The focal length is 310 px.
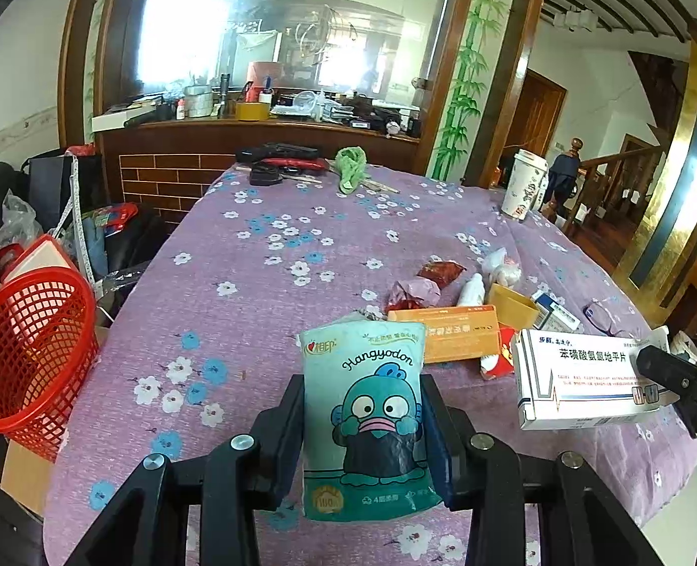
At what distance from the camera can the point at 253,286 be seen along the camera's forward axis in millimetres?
331

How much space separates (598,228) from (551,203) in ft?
2.084

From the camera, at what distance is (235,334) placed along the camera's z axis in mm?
272

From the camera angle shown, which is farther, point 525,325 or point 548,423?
point 525,325

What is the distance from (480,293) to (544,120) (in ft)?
17.114

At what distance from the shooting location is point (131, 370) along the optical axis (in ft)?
0.690

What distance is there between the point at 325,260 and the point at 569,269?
50.7cm

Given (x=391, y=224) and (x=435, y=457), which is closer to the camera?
(x=435, y=457)

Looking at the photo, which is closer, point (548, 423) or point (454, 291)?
point (548, 423)

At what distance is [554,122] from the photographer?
361.1 cm

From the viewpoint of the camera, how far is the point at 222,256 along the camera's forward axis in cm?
36.8

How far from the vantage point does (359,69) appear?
2.915ft

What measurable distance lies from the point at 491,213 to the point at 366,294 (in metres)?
0.511

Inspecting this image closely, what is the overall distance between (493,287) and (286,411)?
34.3 cm

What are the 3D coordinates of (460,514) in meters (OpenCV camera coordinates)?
(0.078, 0.163, 0.162)

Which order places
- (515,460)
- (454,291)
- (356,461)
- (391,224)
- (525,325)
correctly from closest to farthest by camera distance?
(515,460)
(356,461)
(525,325)
(454,291)
(391,224)

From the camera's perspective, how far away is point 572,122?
135.68 inches

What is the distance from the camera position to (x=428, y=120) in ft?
2.880

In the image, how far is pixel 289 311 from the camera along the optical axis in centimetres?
31.0

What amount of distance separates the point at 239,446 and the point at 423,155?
1.036 meters

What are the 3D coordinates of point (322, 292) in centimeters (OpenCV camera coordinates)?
(-2.9, 1.0, 34.5)

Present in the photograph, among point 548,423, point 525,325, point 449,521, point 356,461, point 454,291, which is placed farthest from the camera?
point 454,291

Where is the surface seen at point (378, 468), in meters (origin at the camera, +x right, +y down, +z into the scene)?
(0.009, 0.059, 0.085)
